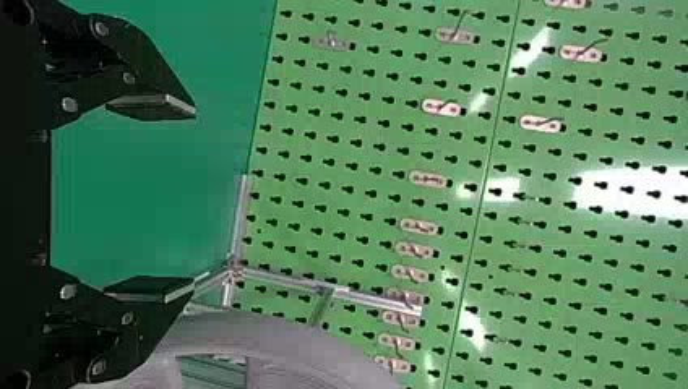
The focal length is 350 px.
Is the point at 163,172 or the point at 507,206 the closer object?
the point at 163,172

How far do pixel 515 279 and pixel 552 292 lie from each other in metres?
0.08

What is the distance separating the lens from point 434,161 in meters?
0.72

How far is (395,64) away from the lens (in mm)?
726

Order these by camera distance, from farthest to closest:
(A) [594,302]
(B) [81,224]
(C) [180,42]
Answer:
(A) [594,302]
(C) [180,42]
(B) [81,224]

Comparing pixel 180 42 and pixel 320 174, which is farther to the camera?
pixel 320 174

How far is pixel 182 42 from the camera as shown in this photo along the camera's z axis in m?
0.47

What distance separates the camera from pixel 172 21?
1.470 feet

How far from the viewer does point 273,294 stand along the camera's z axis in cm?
76.2

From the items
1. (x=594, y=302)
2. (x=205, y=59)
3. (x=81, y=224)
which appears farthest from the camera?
(x=594, y=302)

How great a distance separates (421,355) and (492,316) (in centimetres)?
16.8

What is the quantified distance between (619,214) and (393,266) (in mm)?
470

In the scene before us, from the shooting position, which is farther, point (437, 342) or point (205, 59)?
point (437, 342)

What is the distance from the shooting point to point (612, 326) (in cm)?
69.4

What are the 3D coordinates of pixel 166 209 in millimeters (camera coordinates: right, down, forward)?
(-257, 19, 507)

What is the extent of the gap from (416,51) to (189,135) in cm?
47.7

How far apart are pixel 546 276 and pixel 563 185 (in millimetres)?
187

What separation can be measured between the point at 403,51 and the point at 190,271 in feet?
1.95

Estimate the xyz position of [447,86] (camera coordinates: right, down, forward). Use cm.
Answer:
(21.3, -22.6, 71.6)

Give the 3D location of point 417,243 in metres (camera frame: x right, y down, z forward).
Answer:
(0.155, 0.098, 0.728)

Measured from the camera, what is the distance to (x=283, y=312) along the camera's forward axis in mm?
762

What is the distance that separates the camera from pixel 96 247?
39.3 cm

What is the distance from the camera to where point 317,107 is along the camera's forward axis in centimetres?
74.3
